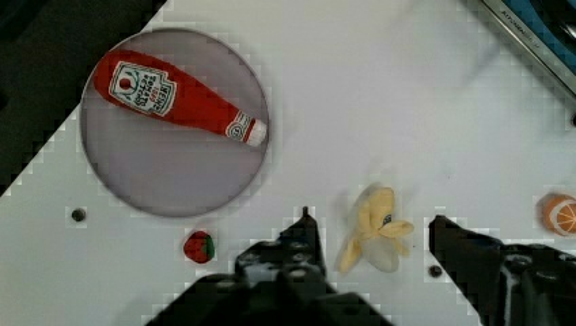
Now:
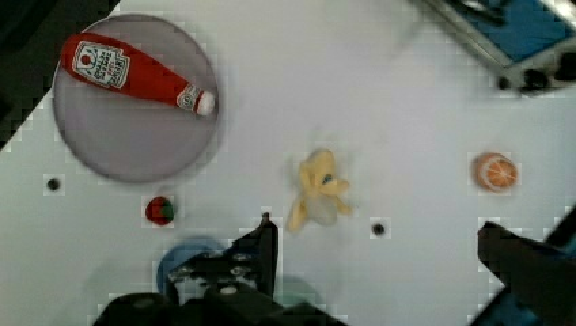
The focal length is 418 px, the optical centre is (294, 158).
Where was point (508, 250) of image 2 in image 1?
on the gripper
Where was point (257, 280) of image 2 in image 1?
on the gripper
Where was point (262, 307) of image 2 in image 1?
on the gripper
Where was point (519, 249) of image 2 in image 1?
on the gripper
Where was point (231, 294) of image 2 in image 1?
on the gripper
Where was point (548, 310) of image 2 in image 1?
on the gripper
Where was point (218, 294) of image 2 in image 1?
on the gripper
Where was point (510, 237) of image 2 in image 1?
on the gripper
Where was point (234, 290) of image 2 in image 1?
on the gripper
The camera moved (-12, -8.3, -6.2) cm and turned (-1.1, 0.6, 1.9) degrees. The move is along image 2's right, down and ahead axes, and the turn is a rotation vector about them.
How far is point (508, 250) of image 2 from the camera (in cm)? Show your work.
In image 1: it moves with the camera, so can't triangulate
Estimated depth ≈ 14.8 cm
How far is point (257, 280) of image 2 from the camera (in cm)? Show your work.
In image 1: it moves with the camera, so can't triangulate
Estimated depth ≈ 11.1 cm
